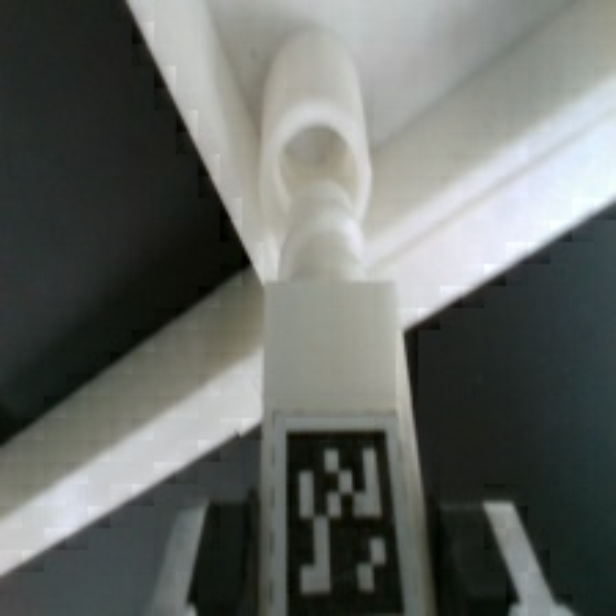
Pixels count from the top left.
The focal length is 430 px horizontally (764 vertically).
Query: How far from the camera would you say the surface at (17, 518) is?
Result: 19.7 centimetres
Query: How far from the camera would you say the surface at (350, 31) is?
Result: 13.7 centimetres
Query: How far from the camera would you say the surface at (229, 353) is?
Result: 16.5 centimetres
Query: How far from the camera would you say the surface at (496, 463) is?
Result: 24.7 centimetres
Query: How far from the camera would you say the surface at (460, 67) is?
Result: 14.3 centimetres
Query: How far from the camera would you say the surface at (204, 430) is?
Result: 17.5 centimetres
